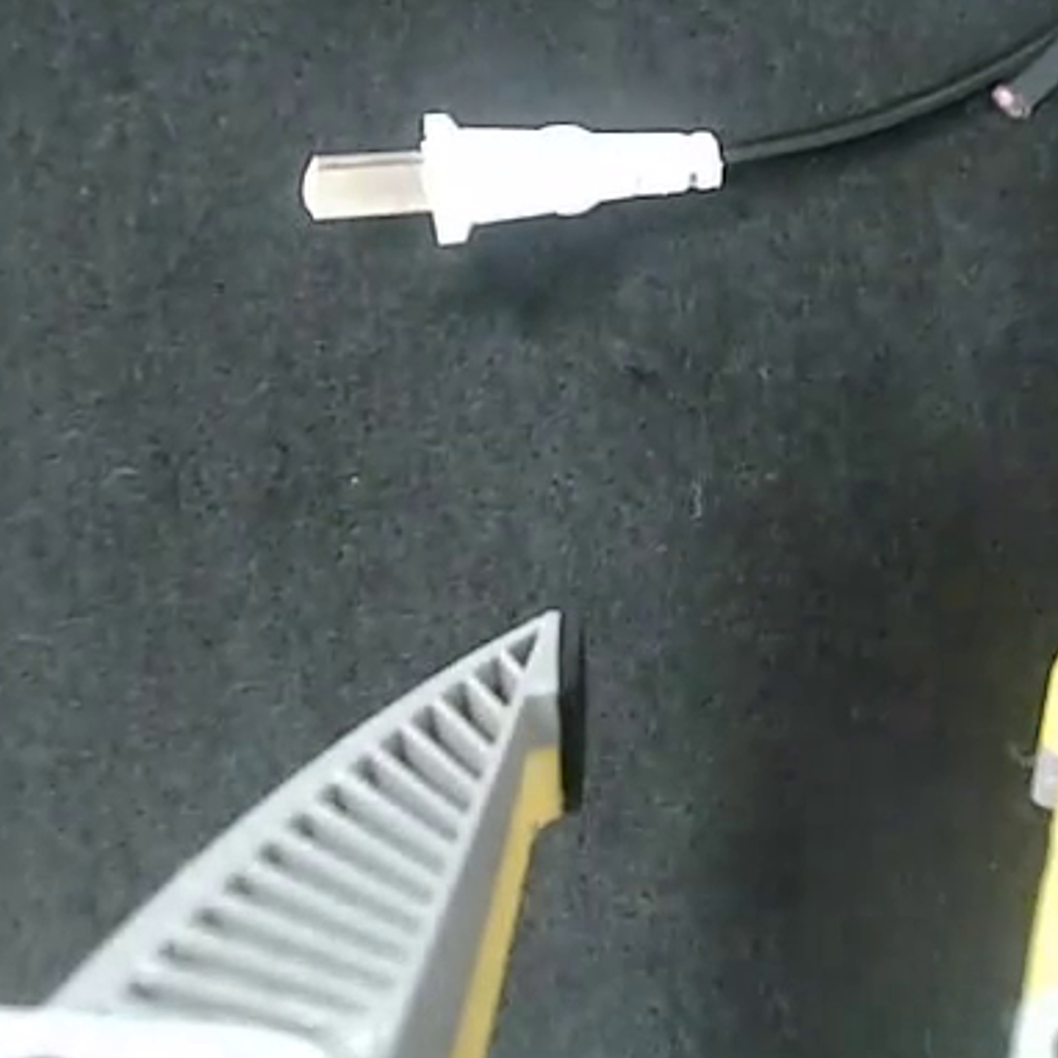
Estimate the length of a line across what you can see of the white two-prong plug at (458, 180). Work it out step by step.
True size: about 4.9 cm
Edge pixels: (309, 171), (677, 194)
Size in the image = sqrt((677 - 309)^2 + (194 - 171)^2) = 369 px
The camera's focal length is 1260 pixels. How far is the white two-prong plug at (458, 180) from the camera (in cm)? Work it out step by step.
Depth = focal length * true size / size in the image = 1260 * 4.9 / 369 = 16.7 cm
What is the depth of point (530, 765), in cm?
11.2
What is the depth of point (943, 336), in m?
0.169
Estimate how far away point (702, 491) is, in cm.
16.8
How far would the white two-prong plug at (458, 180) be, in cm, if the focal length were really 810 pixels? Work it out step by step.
Depth = focal length * true size / size in the image = 810 * 4.9 / 369 = 10.8 cm
